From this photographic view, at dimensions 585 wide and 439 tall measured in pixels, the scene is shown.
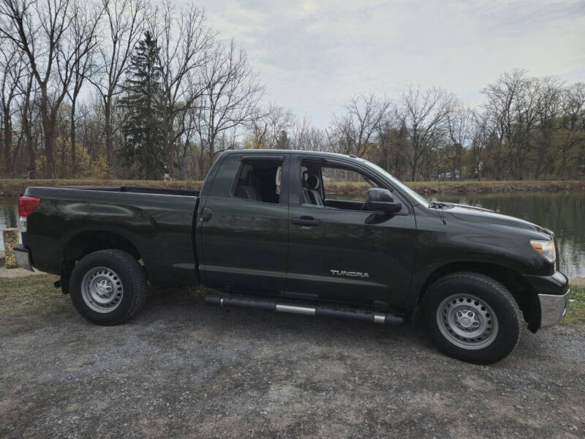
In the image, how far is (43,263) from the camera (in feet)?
13.6

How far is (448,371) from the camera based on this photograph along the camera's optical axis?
3.20 m

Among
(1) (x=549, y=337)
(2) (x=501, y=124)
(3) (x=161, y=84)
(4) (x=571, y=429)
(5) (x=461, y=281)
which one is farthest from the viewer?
(2) (x=501, y=124)

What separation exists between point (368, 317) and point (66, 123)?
46.1 metres

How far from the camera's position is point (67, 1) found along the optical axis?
99.7 feet

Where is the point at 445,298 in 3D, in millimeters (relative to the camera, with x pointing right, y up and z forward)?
(1469, -754, 3393)

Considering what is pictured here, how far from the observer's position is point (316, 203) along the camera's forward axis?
166 inches

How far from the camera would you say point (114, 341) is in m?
3.67

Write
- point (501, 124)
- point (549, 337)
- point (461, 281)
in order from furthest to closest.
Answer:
point (501, 124) > point (549, 337) > point (461, 281)

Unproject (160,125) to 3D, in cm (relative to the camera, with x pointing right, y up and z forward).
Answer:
(-1325, 944, 3553)

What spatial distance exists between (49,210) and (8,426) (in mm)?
2447

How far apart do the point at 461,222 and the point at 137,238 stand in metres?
3.41

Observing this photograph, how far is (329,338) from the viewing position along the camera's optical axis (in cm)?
385

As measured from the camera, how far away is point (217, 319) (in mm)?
4324

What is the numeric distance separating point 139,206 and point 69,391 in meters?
1.90

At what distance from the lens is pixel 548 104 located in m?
52.5

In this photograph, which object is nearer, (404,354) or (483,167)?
(404,354)

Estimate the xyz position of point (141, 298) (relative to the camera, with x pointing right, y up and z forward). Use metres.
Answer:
(-1.73, -0.90, 4.05)

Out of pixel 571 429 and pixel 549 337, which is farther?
pixel 549 337

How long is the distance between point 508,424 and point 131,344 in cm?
335

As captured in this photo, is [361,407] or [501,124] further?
[501,124]

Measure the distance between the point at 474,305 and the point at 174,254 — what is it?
312 centimetres

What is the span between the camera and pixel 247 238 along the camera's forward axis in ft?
12.3
